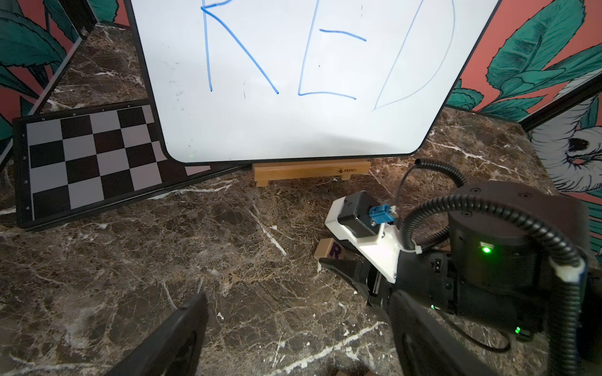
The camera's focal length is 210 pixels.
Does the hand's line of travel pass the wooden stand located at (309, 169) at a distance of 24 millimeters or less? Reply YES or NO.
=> NO
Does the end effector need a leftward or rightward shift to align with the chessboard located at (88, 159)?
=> left
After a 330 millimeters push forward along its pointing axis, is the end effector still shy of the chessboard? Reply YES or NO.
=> NO
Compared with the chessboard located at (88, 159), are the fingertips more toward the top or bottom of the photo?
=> bottom
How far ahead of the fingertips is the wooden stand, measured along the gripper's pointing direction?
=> 226 millimeters
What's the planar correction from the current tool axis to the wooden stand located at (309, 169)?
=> 21 millimeters to the right, 37 millimeters down
